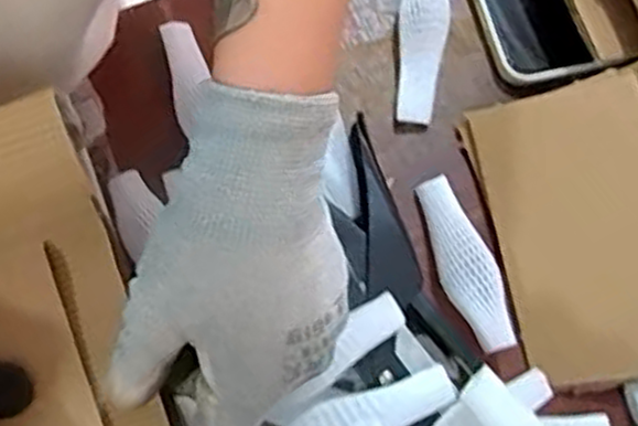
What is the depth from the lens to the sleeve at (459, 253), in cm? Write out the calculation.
Edge pixels: (426, 180), (504, 350)
Actual span parallel to the image plane ≈ 9.2 cm
Span in pixels = √((504 - 426)² + (350 - 180)²) = 187 px
Focal length ≈ 810 px
Depth = focal length × actual span / span in pixels = 810 × 9.2 / 187 = 39.9 cm
